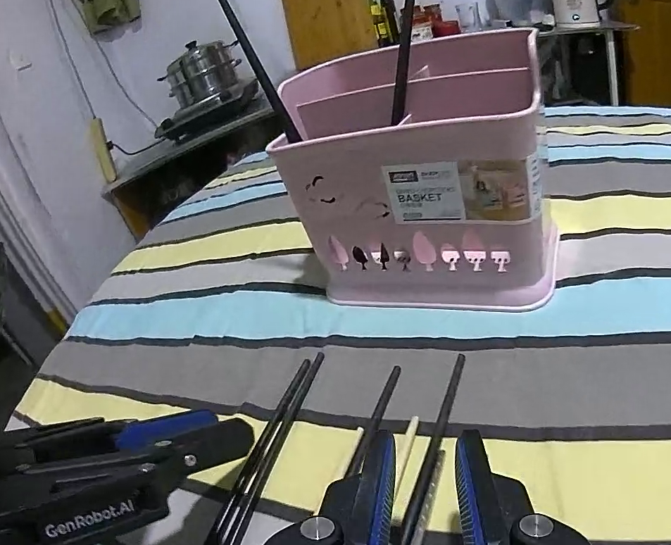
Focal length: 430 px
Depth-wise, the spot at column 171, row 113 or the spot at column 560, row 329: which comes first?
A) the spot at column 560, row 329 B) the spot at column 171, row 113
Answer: A
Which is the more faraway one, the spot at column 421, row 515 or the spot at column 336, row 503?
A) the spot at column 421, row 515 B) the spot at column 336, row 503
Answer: A
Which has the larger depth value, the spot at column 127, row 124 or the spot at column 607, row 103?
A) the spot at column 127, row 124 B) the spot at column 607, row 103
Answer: A
